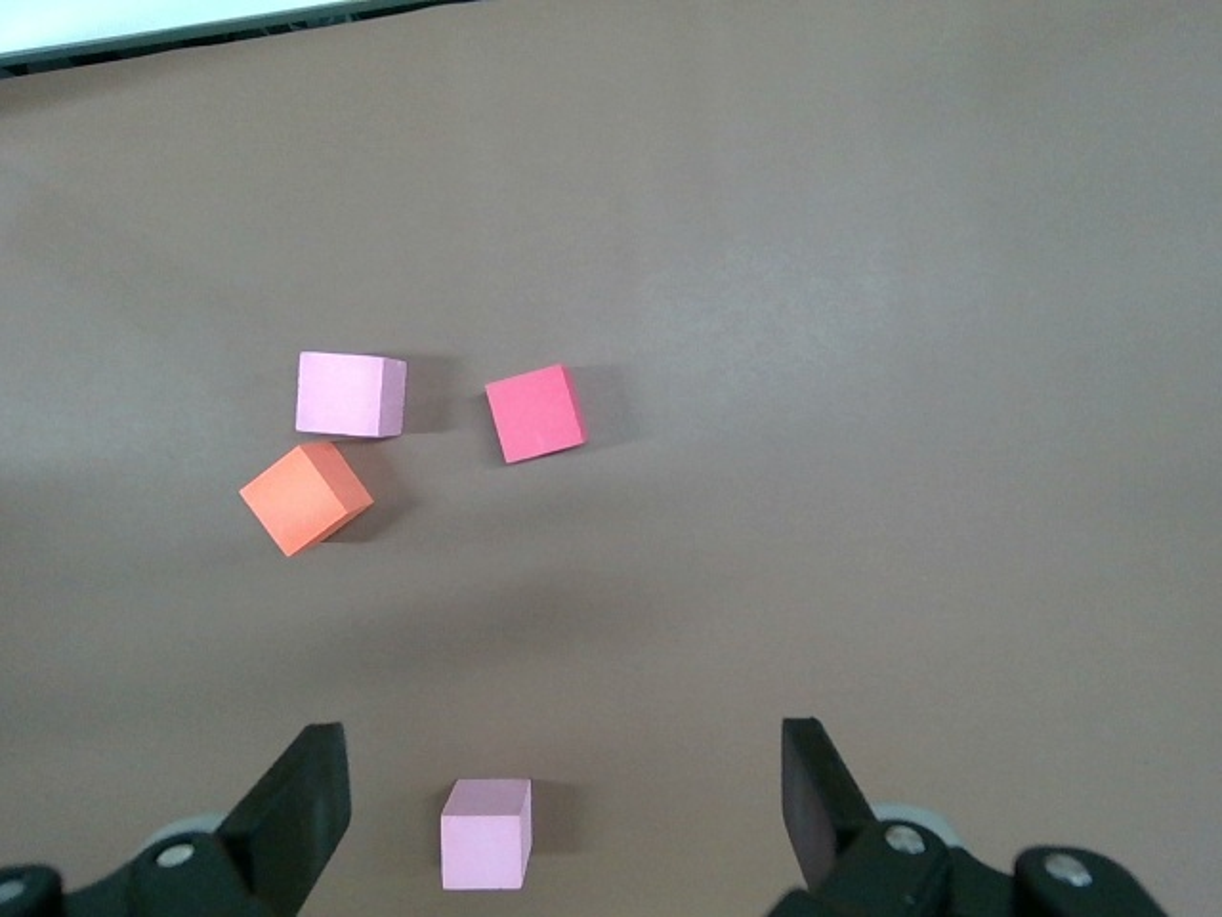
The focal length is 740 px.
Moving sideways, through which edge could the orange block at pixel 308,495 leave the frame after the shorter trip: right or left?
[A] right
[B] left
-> B
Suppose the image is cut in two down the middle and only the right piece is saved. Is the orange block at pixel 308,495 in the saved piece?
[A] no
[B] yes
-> A
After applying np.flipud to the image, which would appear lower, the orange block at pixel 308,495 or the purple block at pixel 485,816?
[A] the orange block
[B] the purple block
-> A
